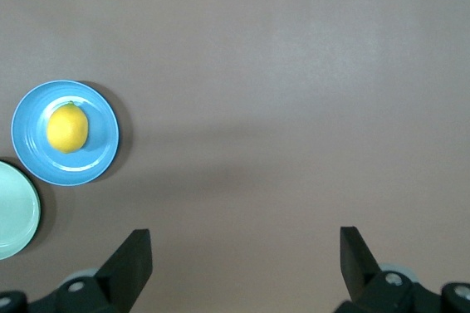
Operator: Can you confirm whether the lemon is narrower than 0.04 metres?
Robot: no
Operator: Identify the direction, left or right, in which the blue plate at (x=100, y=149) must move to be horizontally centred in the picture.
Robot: right
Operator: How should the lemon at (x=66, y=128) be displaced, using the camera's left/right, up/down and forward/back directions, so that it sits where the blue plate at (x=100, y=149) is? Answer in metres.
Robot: 0.029 metres to the right, 0.042 metres down and 0.055 metres forward
